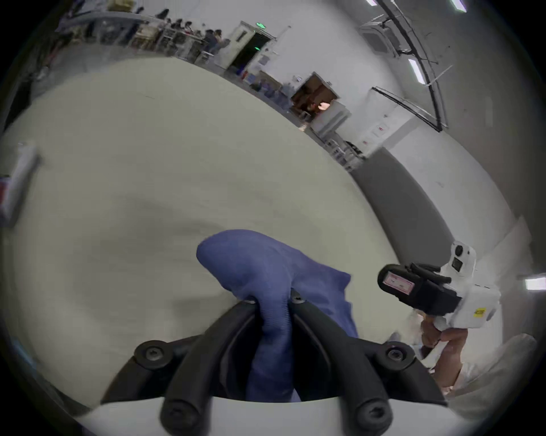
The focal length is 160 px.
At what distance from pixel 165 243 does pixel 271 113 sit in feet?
3.410

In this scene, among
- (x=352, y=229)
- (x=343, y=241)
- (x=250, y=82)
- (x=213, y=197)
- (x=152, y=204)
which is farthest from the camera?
(x=250, y=82)

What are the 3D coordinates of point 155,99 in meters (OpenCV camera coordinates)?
(-0.311, -0.314, 0.272)

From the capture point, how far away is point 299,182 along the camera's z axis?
1.642 feet

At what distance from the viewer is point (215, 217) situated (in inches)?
8.99

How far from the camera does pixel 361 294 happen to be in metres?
0.377

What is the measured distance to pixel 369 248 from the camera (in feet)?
2.071

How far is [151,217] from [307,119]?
27.534 ft

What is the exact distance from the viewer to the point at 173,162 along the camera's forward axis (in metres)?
0.227

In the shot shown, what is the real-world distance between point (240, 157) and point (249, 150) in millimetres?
65

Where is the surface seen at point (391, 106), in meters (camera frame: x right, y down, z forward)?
(6.054, -5.739, 5.470)

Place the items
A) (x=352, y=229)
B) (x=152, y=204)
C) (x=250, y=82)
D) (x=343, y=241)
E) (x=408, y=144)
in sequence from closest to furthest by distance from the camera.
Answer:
1. (x=152, y=204)
2. (x=343, y=241)
3. (x=352, y=229)
4. (x=250, y=82)
5. (x=408, y=144)

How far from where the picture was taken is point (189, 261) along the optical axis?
0.555 ft

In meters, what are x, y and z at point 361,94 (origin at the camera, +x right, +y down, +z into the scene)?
(4.035, -5.666, 5.250)

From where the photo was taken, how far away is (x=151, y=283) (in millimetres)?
128

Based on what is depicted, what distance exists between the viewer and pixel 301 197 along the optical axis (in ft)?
1.475

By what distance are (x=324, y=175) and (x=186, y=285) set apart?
2.561 ft

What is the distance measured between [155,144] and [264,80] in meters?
6.494

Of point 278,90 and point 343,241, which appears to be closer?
point 343,241

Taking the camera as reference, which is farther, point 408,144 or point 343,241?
point 408,144

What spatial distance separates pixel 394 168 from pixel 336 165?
59.4cm

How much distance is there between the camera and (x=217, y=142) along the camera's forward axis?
340 mm

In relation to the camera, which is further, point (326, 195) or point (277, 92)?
point (277, 92)
